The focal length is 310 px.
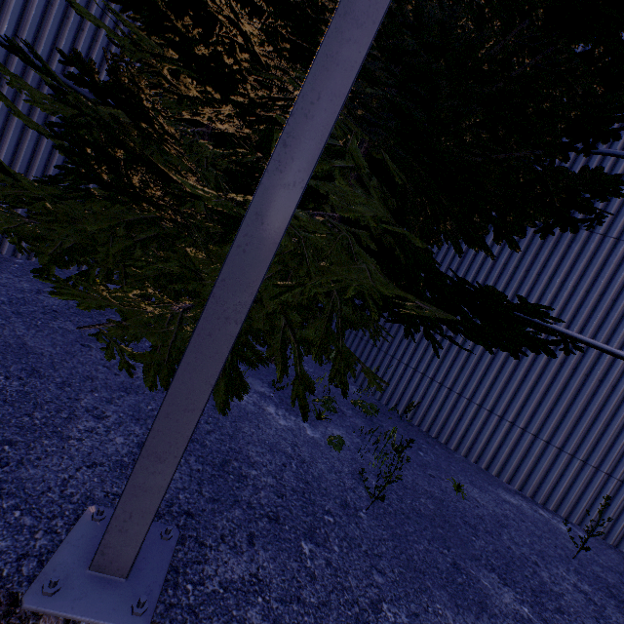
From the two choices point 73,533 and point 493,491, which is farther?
point 493,491

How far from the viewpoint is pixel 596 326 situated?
5.20 m

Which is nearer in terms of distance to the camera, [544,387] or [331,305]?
[331,305]

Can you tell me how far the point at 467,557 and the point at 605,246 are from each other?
5386 mm

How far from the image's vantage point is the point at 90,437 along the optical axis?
2299 millimetres

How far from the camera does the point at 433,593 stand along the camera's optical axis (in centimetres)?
238

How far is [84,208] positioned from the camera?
4285mm

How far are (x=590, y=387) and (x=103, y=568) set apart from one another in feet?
21.9

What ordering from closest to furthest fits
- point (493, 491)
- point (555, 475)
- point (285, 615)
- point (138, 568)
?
point (138, 568)
point (285, 615)
point (493, 491)
point (555, 475)

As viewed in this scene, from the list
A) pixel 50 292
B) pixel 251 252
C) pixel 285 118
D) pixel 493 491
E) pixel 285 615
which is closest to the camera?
pixel 251 252

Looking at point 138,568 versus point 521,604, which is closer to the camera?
point 138,568

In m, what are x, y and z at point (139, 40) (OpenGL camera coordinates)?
(-1.90, 2.99, -3.44)

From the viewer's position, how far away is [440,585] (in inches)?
97.8

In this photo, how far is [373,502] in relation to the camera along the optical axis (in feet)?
10.3

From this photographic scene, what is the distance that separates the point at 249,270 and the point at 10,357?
2813mm

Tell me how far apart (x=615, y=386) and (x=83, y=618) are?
22.8 feet

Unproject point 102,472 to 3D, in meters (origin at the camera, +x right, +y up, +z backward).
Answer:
(-1.39, -1.07, -2.07)

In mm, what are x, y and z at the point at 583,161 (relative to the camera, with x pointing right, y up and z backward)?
(4821, 2674, -5539)

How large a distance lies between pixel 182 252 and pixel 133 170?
4.41 feet

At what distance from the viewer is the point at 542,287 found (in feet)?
18.2

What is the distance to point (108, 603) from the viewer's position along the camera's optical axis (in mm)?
1384

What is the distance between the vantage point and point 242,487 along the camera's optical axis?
2.51m

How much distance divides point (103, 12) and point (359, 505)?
24.4 feet
